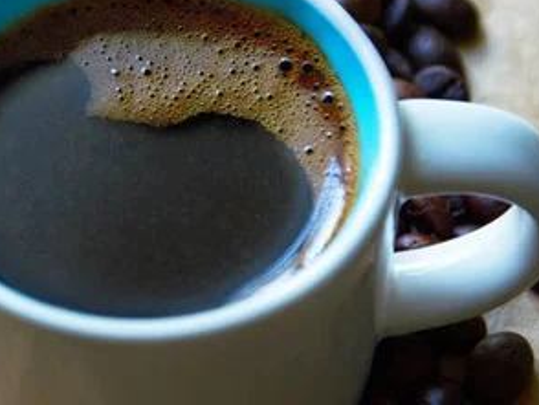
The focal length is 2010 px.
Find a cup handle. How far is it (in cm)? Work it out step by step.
Location: (490, 248)
Edges: (450, 321), (495, 109)
Size in pixels = sqrt((495 - 450)**2 + (321 - 109)**2) = 217 px
Real size ~ 2.5 cm
Depth = focal length * real size / size in pixels = 2010 * 2.5 / 217 = 23.2 cm
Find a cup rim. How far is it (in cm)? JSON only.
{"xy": [112, 325], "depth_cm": 21.9}
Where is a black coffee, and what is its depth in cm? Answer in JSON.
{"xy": [143, 151], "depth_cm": 24.4}
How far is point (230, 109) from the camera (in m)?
0.250
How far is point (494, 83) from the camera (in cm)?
31.4
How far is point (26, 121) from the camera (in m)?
0.248
